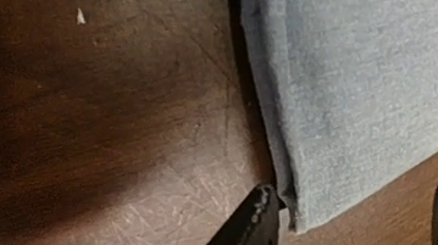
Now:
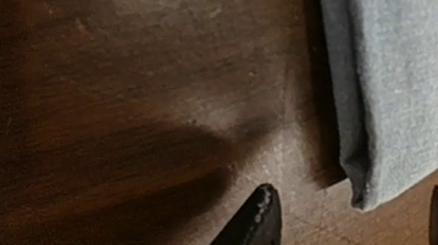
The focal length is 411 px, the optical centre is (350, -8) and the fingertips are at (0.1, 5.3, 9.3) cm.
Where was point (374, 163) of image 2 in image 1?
[298, 196]
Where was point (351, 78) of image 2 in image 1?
[277, 128]
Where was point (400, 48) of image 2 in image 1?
[317, 102]
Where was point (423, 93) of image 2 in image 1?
[341, 138]
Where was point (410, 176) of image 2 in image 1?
[336, 206]
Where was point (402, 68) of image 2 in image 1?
[320, 118]
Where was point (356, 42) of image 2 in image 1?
[275, 100]
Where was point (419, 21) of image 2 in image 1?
[332, 79]
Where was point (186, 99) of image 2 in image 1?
[146, 147]
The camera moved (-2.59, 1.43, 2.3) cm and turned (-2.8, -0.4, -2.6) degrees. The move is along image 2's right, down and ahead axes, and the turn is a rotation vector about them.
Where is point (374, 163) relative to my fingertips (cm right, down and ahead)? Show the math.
In image 1: (298, 196)
Lens distortion: too large to triangulate
Estimated depth ≈ 10.7 cm
Right of the camera ≈ 0.6 cm
Down from the camera ≈ 4.7 cm
From the fingertips = (right, down, depth) - fingertips = (0.6, 4.7, 10.7) - (0.1, 5.3, 9.3) = (0.5, -0.6, 1.4) cm
Would the fingertips close on that exact spot? no
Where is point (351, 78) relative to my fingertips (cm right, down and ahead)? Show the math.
In image 1: (277, 128)
Lens distortion: small
Corrected for the turn = (277, 128) rotated by (2.8, 0.4, 2.6) degrees = (275, 103)
Shift in x = 275 - 351 = -76 px
Pixels from centre = 275 - 350 = -75 px
Depth = (focal length · move right - pixels from centre · move ahead) / shift = (411 · (-2.59) - (-75) · 2.3) / (-76) = (-1064.49 - (-172.5)) / (-76) = -891.99 / (-76) = 11.7 cm
Right of the camera = (x - centre x) · depth / focal length = (351 - 350) · 11.7 / 411 = 0.0 cm
Down from the camera = (y - centre y) · depth / focal length = (78 - (-8)) · 11.7 / 411 = 2.4 cm
From the fingertips = (right, down, depth) - fingertips = (0.0, 2.4, 11.7) - (0.1, 5.3, 9.3) = (-0.1, -2.9, 2.4) cm
Would the fingertips close on that exact spot? no
